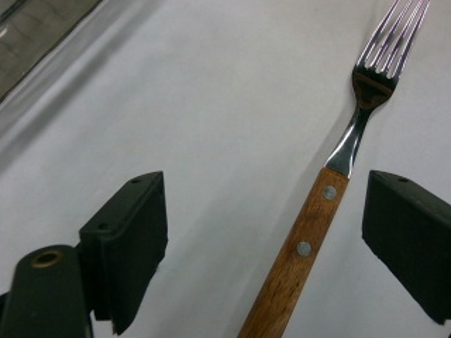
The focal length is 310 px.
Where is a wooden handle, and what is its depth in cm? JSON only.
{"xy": [267, 320], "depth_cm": 12.3}
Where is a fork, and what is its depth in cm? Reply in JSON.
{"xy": [382, 58], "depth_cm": 16.5}
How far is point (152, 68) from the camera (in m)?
0.157
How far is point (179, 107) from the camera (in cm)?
15.3
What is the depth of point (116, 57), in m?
0.158
